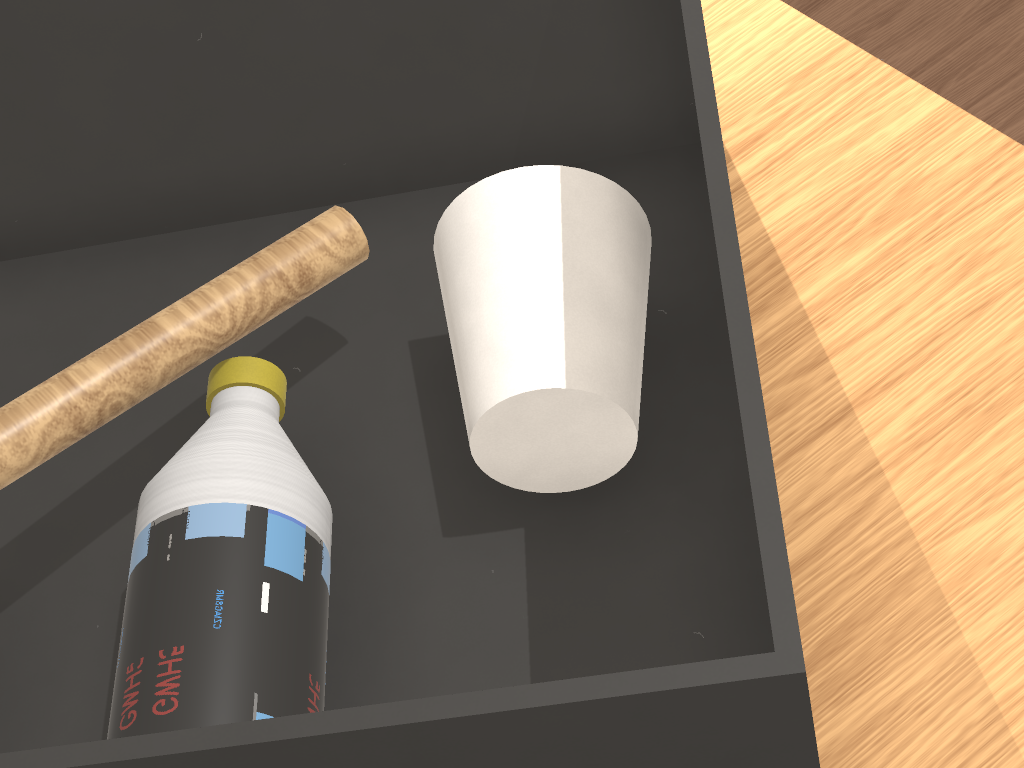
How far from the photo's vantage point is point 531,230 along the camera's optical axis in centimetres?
64.3

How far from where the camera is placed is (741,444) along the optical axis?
664mm

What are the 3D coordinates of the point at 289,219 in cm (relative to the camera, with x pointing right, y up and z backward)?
(-9.9, 7.3, -79.4)

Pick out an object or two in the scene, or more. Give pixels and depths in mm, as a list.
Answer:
- bottle (227, 572): 589 mm

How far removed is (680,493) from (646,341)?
0.08 m

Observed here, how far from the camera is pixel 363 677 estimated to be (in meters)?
0.63

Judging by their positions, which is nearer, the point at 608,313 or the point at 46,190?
the point at 608,313

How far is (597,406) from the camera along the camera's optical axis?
0.61 metres

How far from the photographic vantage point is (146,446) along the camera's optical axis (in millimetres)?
725

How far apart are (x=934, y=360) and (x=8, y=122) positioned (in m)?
0.39

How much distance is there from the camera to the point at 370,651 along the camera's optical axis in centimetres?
63.9

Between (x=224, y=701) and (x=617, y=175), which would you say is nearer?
(x=224, y=701)

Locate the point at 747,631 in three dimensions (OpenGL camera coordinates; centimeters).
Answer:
(8.1, -8.5, -61.3)

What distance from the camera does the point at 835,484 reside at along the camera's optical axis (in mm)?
648

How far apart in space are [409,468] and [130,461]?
0.12 meters

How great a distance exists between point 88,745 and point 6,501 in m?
0.36

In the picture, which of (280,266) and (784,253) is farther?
(784,253)

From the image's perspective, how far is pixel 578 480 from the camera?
0.65 metres
